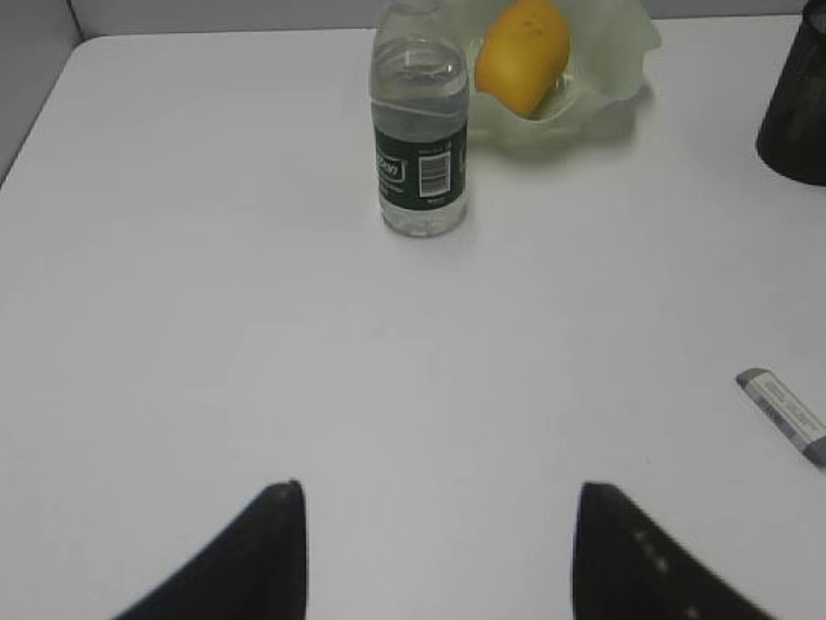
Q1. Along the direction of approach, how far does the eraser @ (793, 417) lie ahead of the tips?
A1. That'd be 10.0 inches.

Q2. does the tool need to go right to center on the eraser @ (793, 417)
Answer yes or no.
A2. yes

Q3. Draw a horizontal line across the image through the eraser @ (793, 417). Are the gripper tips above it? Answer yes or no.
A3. No.

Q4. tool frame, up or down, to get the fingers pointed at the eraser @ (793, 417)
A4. Move the gripper down.

